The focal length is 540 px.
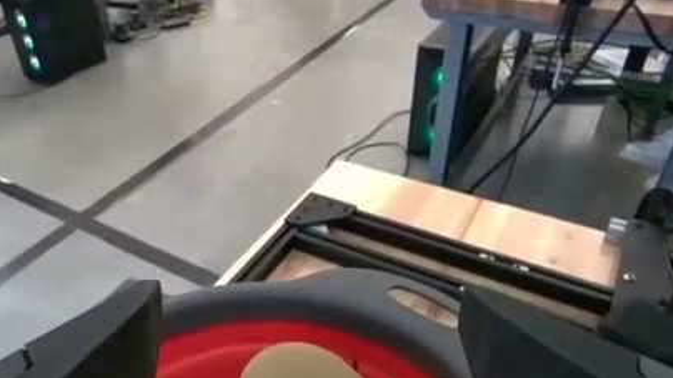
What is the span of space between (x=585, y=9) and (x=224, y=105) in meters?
1.923

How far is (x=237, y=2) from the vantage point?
426.7cm

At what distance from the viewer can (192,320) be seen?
230 millimetres

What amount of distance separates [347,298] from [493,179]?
6.420 ft

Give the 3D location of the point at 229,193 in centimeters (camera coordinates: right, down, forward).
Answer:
(-44.3, 2.1, 216.6)

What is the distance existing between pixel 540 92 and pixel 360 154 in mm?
840

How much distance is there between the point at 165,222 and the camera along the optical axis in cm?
201.0

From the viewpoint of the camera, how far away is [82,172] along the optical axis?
7.545 feet

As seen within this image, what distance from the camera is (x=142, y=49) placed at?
3.517 meters

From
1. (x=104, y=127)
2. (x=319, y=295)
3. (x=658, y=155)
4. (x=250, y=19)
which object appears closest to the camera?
(x=319, y=295)

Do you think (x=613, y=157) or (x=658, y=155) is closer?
(x=658, y=155)

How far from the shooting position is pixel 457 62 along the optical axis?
5.125 ft

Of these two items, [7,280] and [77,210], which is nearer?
[7,280]

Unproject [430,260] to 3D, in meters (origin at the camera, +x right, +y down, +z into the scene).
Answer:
(0.094, 0.074, 0.566)

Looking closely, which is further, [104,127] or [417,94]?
[104,127]

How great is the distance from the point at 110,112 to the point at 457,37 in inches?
77.66

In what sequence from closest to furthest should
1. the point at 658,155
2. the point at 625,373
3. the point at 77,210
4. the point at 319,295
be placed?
the point at 625,373 < the point at 319,295 < the point at 658,155 < the point at 77,210

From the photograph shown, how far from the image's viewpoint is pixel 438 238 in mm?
577

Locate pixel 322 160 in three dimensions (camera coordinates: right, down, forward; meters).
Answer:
(-0.072, -0.121, 2.387)

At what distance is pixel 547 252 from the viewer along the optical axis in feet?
1.943

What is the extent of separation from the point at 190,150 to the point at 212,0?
2.311 meters

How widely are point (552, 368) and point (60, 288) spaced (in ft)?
6.253

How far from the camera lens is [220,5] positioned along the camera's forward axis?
420.3 centimetres
